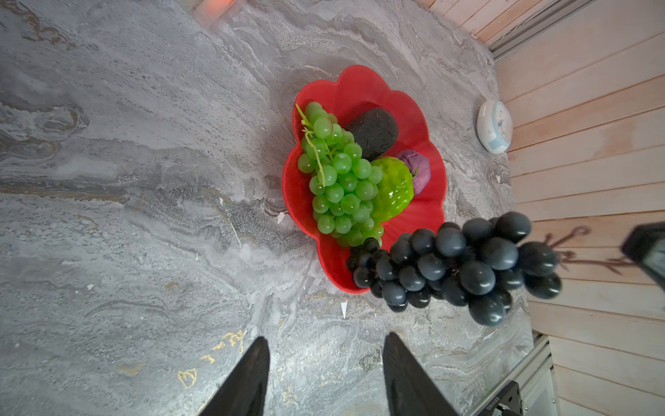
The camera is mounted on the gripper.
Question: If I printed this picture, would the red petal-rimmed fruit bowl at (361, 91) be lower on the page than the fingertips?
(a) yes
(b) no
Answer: (b)

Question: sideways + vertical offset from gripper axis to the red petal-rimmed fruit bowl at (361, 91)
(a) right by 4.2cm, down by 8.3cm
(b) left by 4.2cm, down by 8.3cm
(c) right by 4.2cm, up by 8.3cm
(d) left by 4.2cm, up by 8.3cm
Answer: (c)

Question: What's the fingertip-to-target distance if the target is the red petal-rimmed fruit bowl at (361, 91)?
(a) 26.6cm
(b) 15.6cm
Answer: (a)

